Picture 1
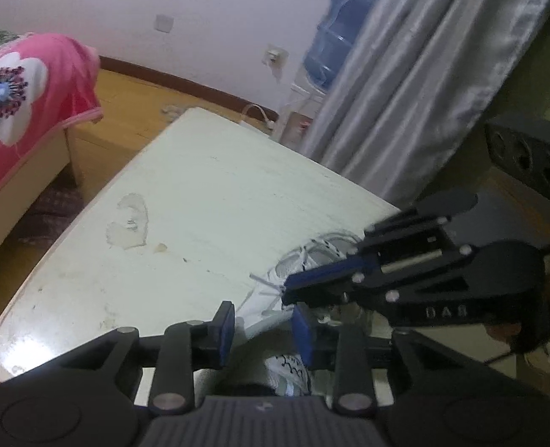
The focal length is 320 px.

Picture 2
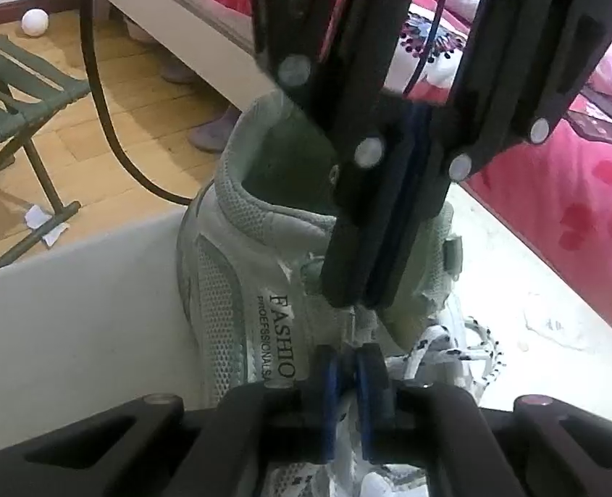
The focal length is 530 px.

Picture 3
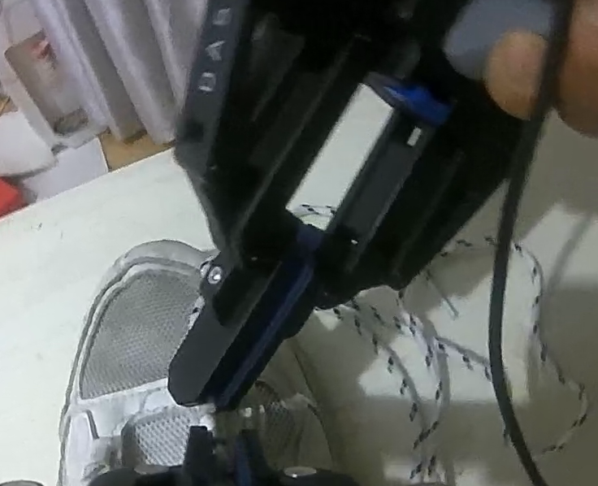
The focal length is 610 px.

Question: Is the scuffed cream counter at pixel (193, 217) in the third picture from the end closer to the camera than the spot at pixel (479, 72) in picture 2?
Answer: Nope

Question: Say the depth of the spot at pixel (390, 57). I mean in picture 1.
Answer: 689 mm

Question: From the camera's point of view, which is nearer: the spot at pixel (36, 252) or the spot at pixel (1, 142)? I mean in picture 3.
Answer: The spot at pixel (36, 252)

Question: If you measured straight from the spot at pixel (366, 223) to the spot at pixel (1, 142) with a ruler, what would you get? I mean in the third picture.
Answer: 1082 mm

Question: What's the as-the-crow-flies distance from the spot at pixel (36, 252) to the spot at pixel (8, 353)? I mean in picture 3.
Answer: 55 mm

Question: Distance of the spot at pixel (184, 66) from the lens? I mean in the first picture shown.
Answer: 1270 mm

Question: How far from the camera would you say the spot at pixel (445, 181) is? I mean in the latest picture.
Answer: 181 mm

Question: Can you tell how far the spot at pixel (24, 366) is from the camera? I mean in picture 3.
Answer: 255 mm

